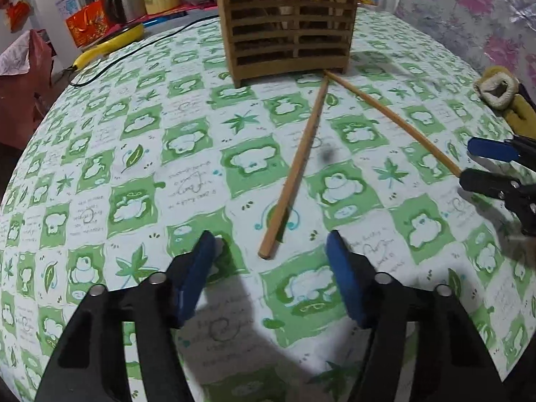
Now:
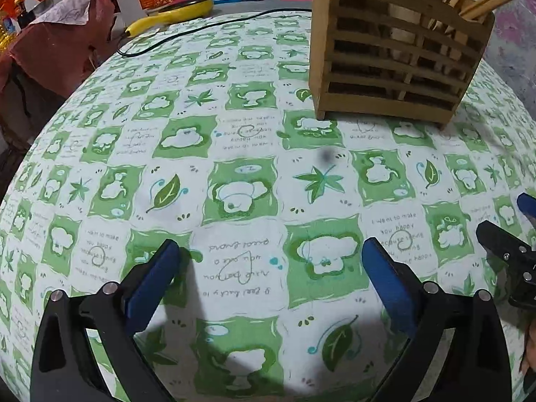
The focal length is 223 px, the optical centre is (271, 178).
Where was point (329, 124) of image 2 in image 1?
[245, 88]
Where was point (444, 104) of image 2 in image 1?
[335, 51]
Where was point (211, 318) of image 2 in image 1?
[177, 221]
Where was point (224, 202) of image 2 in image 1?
[175, 148]
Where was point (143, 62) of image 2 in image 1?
[95, 86]
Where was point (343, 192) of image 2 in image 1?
[259, 123]
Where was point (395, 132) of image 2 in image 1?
[298, 82]
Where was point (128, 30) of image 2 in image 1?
[75, 64]
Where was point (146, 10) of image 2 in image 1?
[81, 48]
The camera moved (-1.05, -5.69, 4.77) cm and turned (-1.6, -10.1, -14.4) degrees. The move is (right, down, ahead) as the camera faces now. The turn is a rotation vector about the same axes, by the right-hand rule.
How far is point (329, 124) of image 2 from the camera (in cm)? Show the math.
Same point in image 1: (245, 88)
Lens distortion: too large to triangulate
Depth ≈ 16.7 cm
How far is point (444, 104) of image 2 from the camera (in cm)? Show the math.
Same point in image 1: (335, 51)
Lens distortion: too large to triangulate
Depth ≈ 15.1 cm
